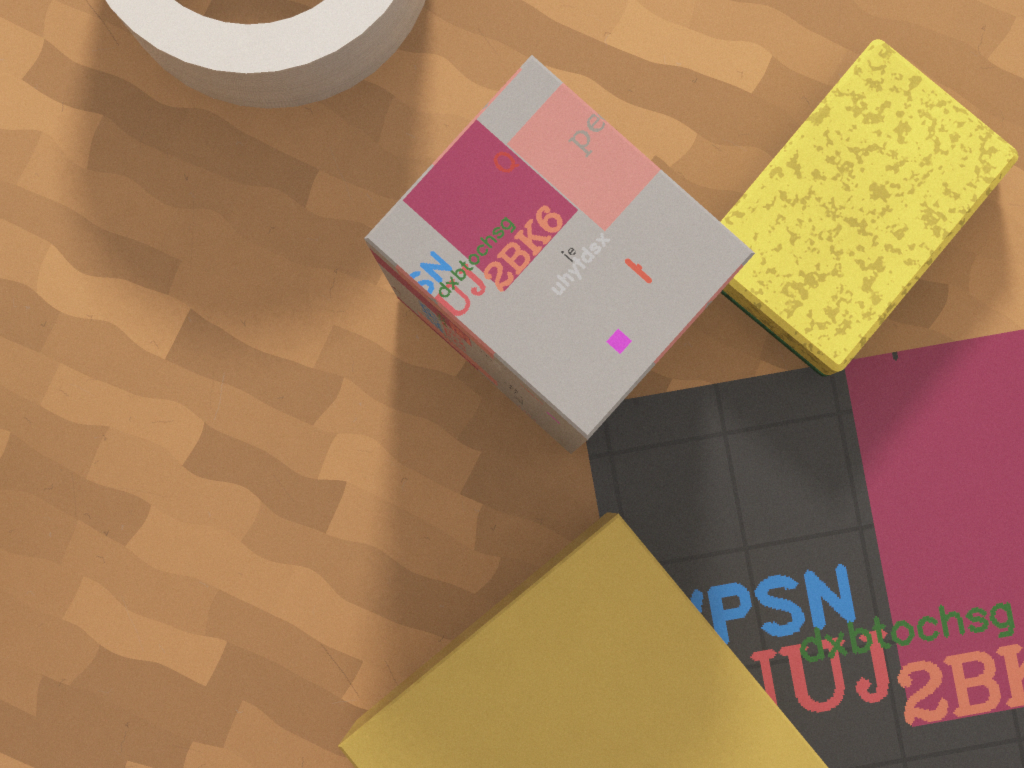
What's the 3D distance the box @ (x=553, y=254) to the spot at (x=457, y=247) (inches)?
Roughly 0.9 in
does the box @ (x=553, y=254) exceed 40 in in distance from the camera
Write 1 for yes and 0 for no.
0
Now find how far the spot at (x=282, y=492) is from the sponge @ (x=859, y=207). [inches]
Roughly 7.9 in
